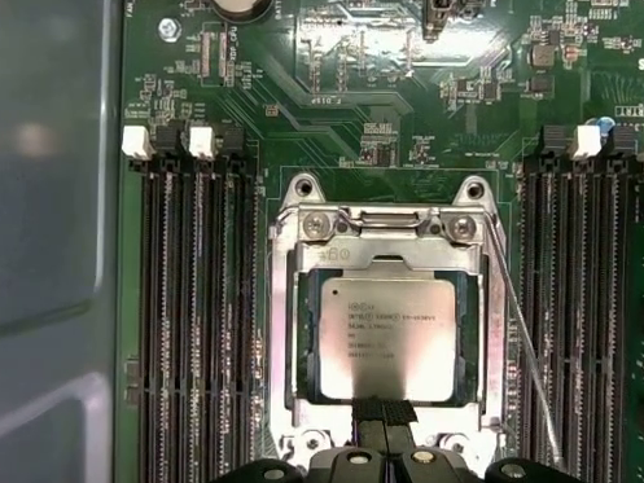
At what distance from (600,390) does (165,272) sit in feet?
0.48

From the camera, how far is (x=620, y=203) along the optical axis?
0.510 ft

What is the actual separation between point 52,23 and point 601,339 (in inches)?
7.40

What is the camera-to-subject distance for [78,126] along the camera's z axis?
0.511ft

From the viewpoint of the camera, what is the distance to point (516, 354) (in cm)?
16.3

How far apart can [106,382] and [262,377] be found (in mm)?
52

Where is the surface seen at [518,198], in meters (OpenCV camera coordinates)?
(0.064, -0.014, 0.163)

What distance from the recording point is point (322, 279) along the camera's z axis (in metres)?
0.16

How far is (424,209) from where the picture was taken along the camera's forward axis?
161 mm

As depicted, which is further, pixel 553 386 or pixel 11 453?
pixel 553 386

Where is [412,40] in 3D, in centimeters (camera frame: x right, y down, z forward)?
(3.0, -6.6, 16.5)

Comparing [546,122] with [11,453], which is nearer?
[11,453]

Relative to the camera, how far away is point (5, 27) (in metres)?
0.12

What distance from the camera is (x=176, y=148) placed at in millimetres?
155

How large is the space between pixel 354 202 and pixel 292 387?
6.3 cm

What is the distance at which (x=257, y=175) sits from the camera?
171 mm
